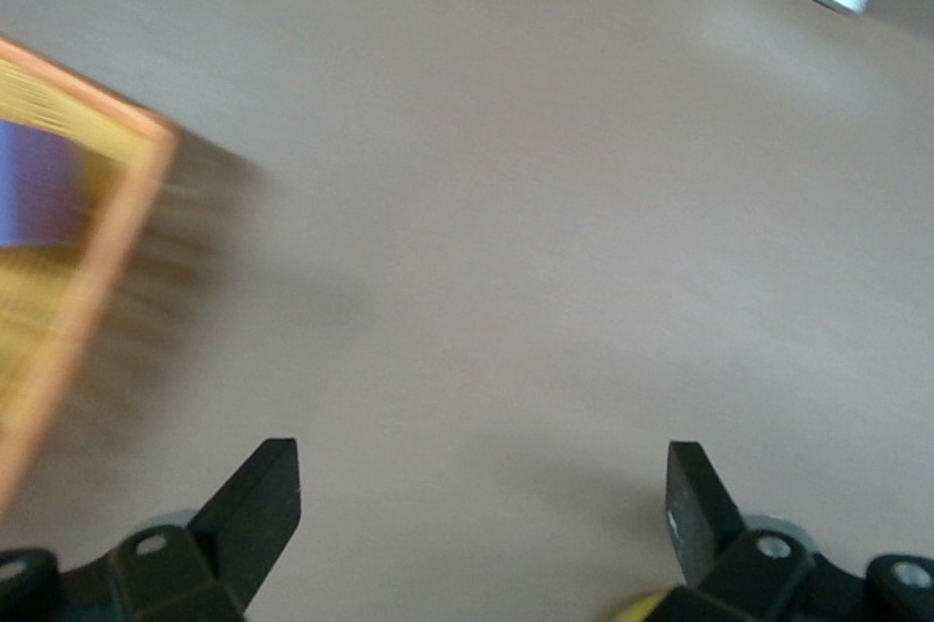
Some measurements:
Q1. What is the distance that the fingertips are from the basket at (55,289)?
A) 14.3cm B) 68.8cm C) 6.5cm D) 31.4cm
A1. D) 31.4cm

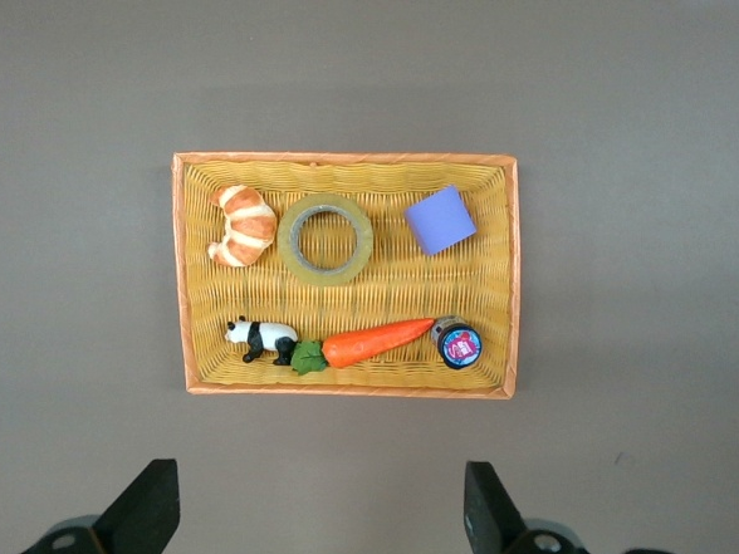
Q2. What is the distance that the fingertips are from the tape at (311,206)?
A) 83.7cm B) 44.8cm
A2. B) 44.8cm

